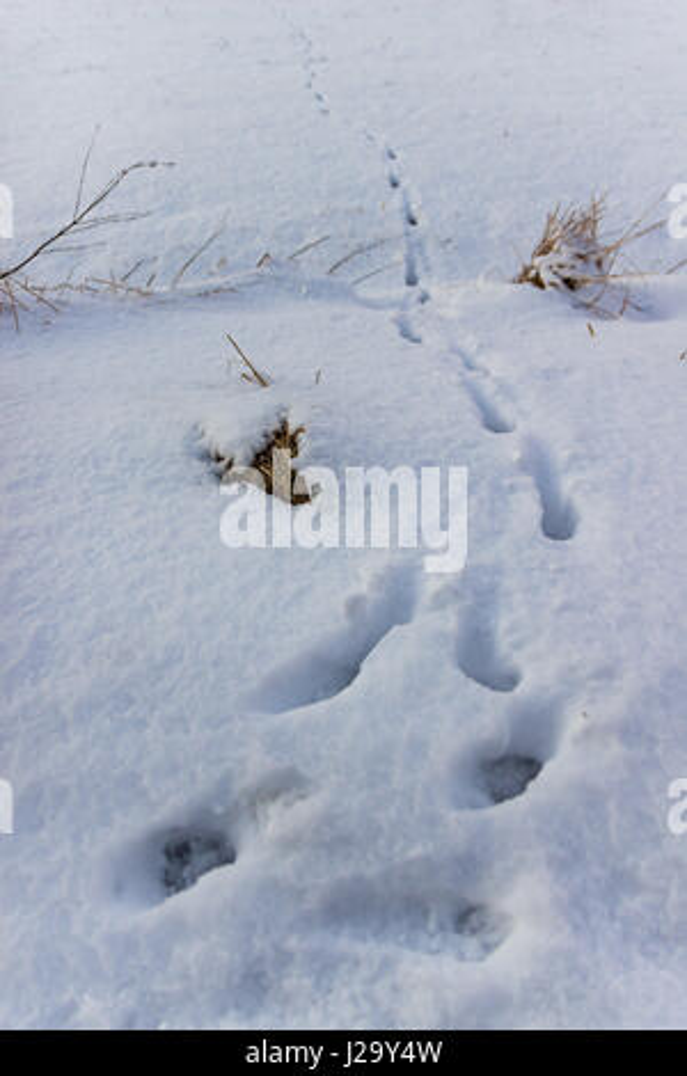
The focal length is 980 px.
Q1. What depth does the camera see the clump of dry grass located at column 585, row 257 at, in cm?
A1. approx. 201.0 centimetres

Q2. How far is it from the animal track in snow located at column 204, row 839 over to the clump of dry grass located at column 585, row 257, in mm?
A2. approx. 1475 millimetres

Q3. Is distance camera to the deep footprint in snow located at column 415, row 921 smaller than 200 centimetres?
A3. yes

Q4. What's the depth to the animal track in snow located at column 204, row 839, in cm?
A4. approx. 102.3 centimetres

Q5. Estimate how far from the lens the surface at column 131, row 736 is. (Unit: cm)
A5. approx. 107.3 centimetres

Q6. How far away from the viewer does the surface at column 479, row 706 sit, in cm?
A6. approx. 109.4 centimetres

